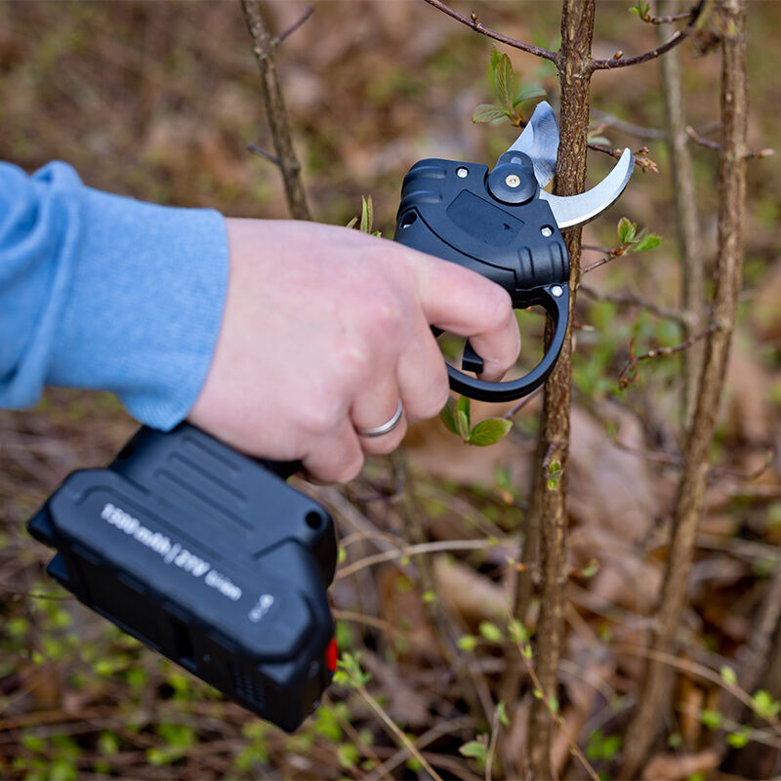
What width must the gripper clear to close on the electric pruning shears? 79 mm
Work out whether the electric pruning shears or the twig near <417, 551> is the more distant one. the twig
How long is the ring on finger near <386, 425> from one end to the other? 20 mm
